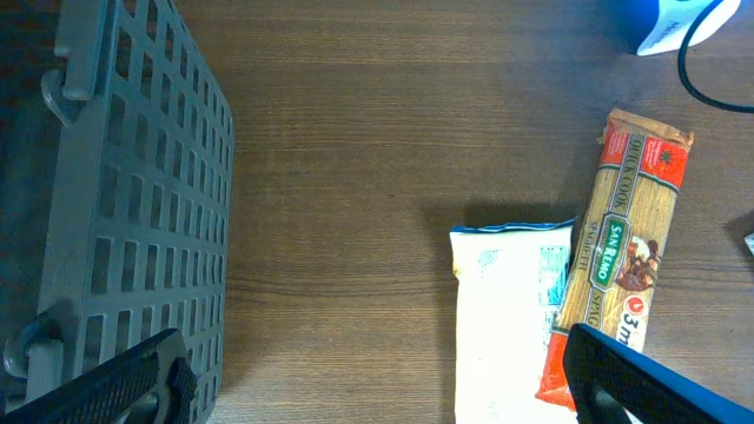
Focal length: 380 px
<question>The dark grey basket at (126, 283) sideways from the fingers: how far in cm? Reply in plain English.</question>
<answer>I need to move sideways to line up with the dark grey basket, and the move is 14.0 centimeters to the left.</answer>
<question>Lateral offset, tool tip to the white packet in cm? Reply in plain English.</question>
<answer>Laterally, the white packet lies away from the gripper tips by 13.2 centimeters to the right.</answer>
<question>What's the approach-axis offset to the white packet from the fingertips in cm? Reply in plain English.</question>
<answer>The forward distance from the fingertips along the approach axis to the white packet is 25.5 centimeters.</answer>
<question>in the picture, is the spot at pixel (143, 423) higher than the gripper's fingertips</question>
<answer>No.</answer>
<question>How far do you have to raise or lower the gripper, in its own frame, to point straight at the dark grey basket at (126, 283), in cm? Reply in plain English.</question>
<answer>The gripper's vertical error to the dark grey basket at (126, 283), expressed in its own frame, is 5.5 centimeters down.</answer>
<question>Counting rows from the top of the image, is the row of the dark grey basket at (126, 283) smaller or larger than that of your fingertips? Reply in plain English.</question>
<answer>The row number is smaller for the dark grey basket at (126, 283).</answer>
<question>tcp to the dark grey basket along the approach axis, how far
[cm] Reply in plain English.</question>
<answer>The remaining forward travel before the fingers are even with the dark grey basket is 10.0 centimeters.</answer>
